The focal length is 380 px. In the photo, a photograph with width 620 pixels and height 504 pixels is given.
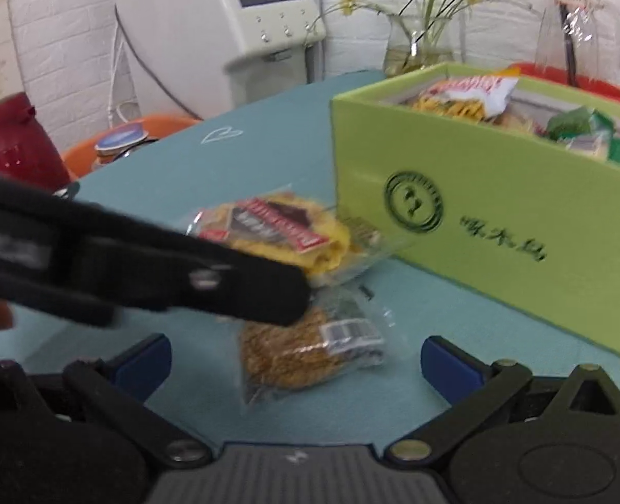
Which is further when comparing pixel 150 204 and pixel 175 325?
pixel 150 204

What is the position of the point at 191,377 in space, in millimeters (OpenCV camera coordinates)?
(-55, 59, 168)

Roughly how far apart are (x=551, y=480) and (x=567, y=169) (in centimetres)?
13.0

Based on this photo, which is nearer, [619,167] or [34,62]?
[619,167]

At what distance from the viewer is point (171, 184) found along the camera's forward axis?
0.338 metres

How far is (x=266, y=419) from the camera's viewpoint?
14.9cm

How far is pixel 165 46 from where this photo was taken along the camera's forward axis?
2.215ft

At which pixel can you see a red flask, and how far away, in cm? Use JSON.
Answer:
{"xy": [19, 144], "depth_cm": 41.9}

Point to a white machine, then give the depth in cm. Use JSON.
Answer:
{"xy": [226, 5], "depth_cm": 52.3}

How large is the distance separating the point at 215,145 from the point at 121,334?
10.59 inches

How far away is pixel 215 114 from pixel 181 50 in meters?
0.151

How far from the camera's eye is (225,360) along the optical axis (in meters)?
0.175

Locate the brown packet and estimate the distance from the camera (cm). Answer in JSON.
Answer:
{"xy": [303, 356], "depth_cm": 15.3}

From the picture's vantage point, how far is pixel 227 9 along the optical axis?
0.527 m

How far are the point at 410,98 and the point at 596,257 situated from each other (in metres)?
0.167

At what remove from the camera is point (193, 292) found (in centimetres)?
7.9

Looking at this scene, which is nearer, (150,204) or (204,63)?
(150,204)

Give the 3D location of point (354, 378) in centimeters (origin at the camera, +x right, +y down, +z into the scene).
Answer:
(2.0, 5.5, 16.2)

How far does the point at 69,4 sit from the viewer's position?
26.55 inches

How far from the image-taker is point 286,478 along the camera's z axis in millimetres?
50
